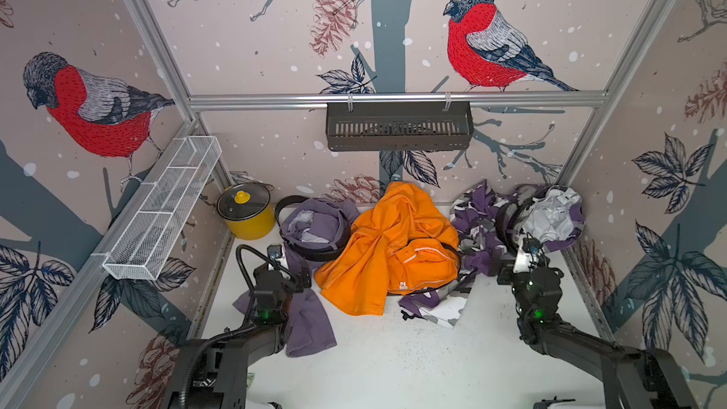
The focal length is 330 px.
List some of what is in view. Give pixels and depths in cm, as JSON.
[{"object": "black hanging basket", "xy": [363, 127], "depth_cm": 108.2}, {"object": "white wire mesh shelf", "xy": [159, 210], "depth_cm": 79.1}]
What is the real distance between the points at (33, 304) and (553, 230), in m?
1.296
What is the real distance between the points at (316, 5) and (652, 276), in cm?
103.9
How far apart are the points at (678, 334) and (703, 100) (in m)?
0.491
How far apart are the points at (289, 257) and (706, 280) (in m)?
1.004
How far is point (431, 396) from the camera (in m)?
0.838
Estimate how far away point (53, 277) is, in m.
0.582
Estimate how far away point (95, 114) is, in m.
0.675
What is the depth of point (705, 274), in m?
0.655
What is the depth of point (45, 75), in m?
0.573
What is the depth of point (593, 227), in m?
1.061
